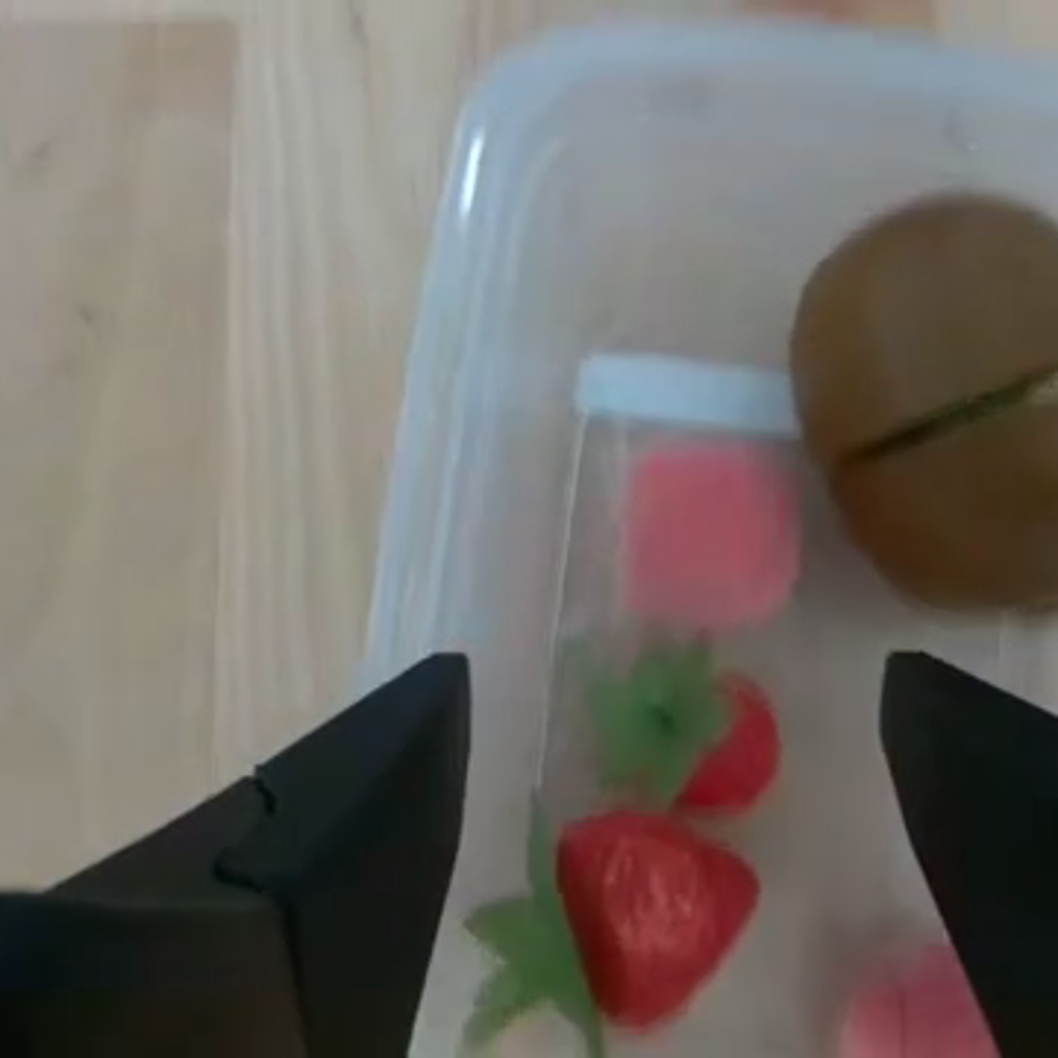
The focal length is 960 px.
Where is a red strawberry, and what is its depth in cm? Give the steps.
Pixel: (659, 891)
Edge pixels: (636, 813), (692, 995)
Span in pixels = √((692 - 636)² + (995 - 813)²) = 190 px
Physical span ≈ 2.9 cm
Depth = focal length · physical span / span in pixels = 960 · 2.9 / 190 = 14.7 cm
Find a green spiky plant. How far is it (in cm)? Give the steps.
Pixel: (659, 706)
Edge pixels: (649, 642), (675, 798)
Span in pixels = √((675 - 649)² + (798 - 642)²) = 158 px
Physical span ≈ 2.8 cm
Depth = focal length · physical span / span in pixels = 960 · 2.8 / 158 = 17.0 cm
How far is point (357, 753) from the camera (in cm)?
7.9
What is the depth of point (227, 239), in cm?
18.0
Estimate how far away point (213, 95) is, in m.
0.184
